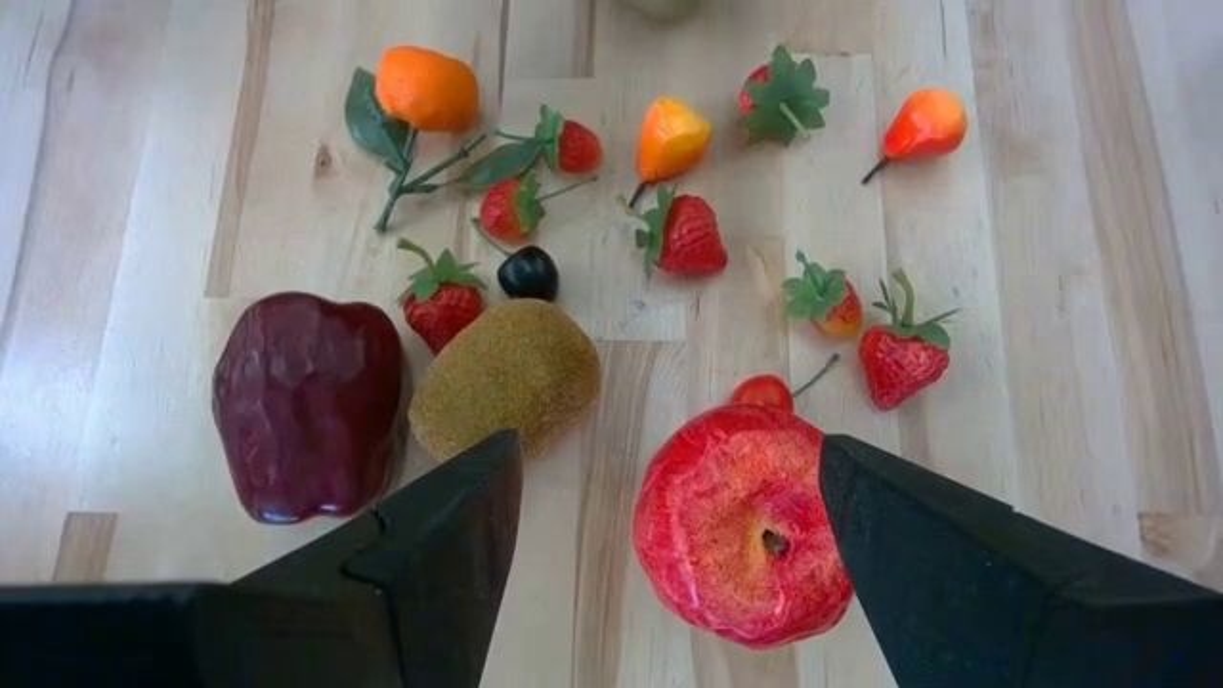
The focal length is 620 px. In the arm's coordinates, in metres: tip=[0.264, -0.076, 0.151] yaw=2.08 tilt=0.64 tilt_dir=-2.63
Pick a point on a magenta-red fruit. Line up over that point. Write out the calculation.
Magenta-red fruit: at (744, 520)
Going straight down, the gripper lands at: (652, 493)
Offset right in the image ≈ 0.027 m
Offset up in the image ≈ -0.009 m
Image right, in the arm's axes = (cos(yaw), sin(yaw)) = (cos(2.08), sin(2.08)) = (-0.487, 0.873)
Image up, in the arm's axes = (-sin(yaw), cos(yaw)) = (-0.873, -0.487)
Move = offset right * image right + offset up * image up = 0.027 * (-0.487, 0.873) + (-0.009) * (-0.873, -0.487) = (-0.005, 0.028) m
New position = tip + move = (0.264, -0.076) + (-0.005, 0.028) = (0.259, -0.048) m
Length of the move = sqrt((-0.005)^2 + 0.028^2) = 0.028 m
Lined up before moving (within 0.02 m)? 0.028 >= 0.02, so no
